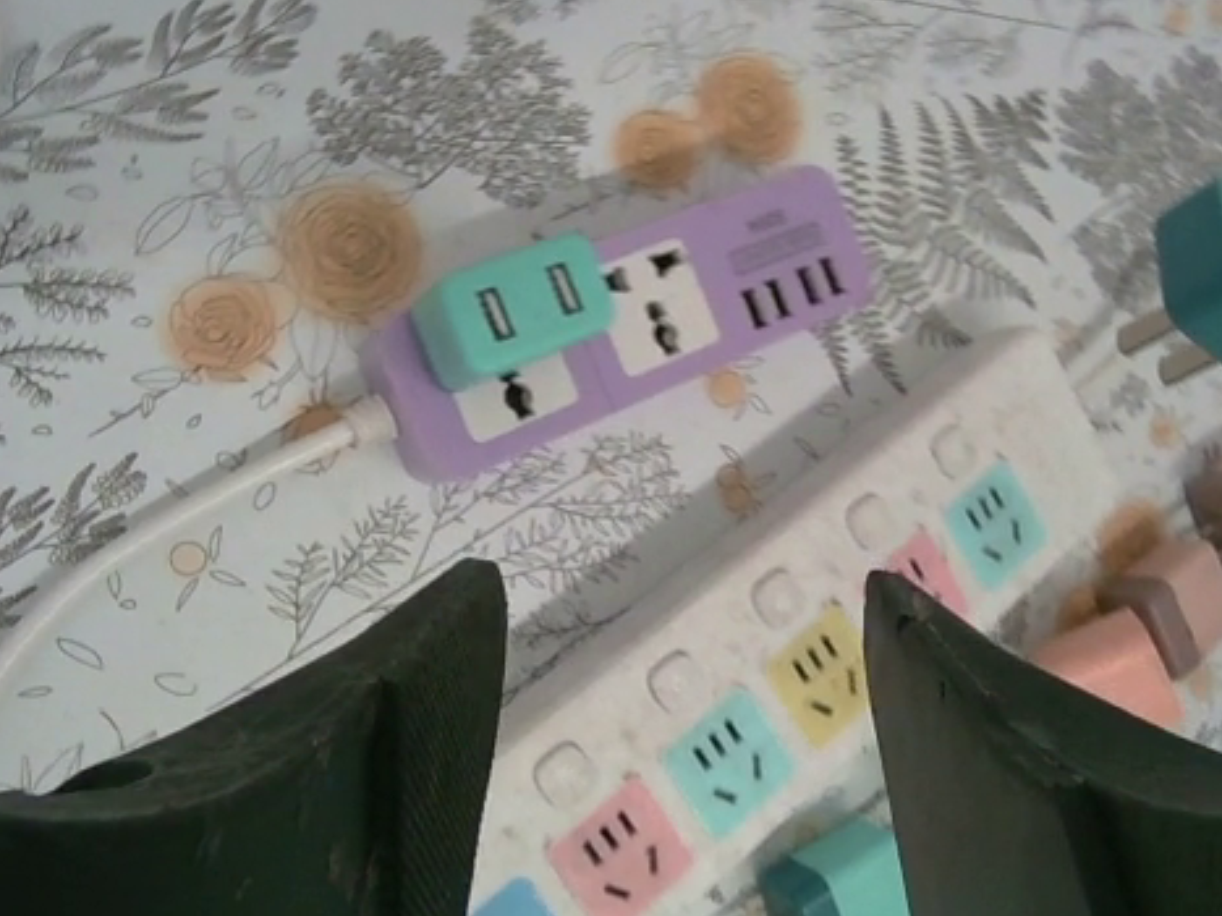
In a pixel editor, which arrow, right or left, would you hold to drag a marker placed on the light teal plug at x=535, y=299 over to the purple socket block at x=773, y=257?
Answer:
Right.
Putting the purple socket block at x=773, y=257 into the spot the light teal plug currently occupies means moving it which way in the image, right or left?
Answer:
Left.
